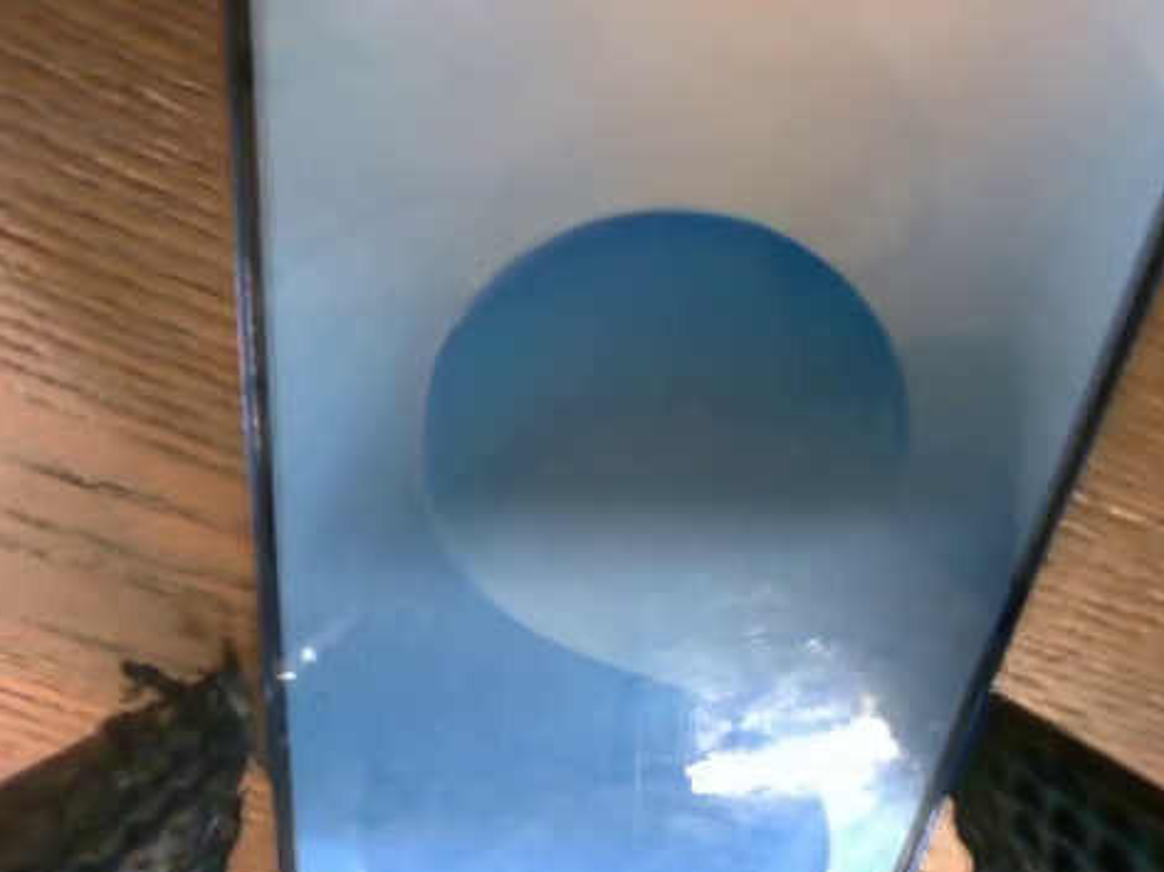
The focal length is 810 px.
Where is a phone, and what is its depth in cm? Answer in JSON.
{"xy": [703, 258], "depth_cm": 7.2}
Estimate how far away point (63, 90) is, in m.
0.070
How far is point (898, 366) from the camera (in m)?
0.076
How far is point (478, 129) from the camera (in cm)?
6.8
